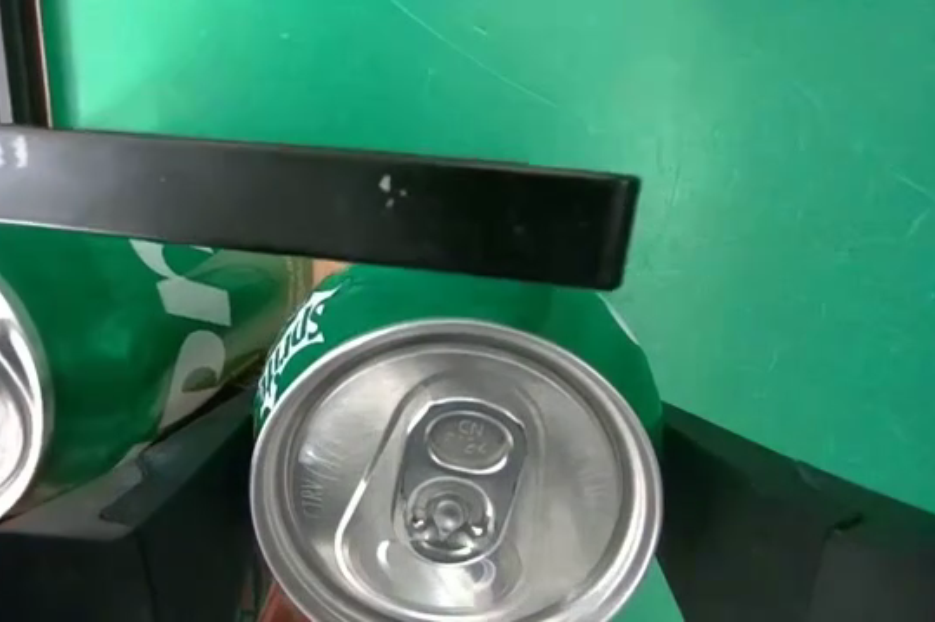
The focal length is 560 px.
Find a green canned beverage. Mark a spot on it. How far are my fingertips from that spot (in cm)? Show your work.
Where the fingertips would meet: at (447, 413), depth ≈ 11.0 cm
Green canned beverage: at (457, 475), depth ≈ 7.1 cm
Ahead = object depth - fingertip depth = 7.1 - 11.0 = -3.9 cm
Right of the fingertips ≈ -0.2 cm
Down from the fingertips ≈ 0.1 cm
Straight-line distance = sqrt(ahead^2 + right^2 + down^2) = sqrt((-3.9)^2 + (-0.2)^2 + 0.1^2) = 3.9 cm
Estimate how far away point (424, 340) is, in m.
0.068
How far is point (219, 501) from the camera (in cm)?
7.7
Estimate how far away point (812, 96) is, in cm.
19.6
